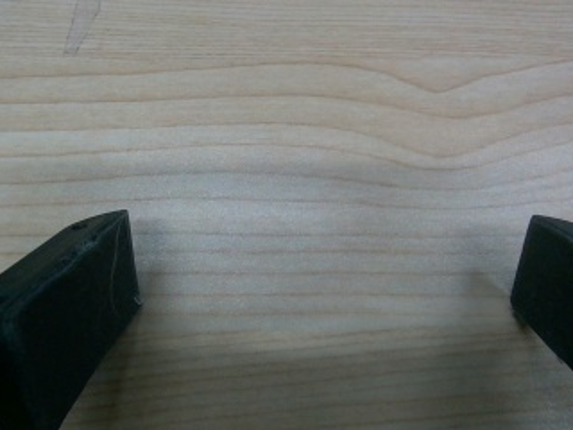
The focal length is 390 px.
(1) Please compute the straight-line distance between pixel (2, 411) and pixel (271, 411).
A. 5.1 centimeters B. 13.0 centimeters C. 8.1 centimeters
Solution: A. 5.1 centimeters
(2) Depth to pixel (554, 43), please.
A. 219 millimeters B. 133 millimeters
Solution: B. 133 millimeters
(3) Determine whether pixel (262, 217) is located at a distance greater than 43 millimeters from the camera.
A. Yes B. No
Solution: A. Yes
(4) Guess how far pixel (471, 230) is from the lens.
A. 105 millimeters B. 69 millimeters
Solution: A. 105 millimeters
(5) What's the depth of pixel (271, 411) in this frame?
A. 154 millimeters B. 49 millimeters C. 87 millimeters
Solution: C. 87 millimeters
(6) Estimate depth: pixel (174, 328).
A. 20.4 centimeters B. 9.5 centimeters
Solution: B. 9.5 centimeters
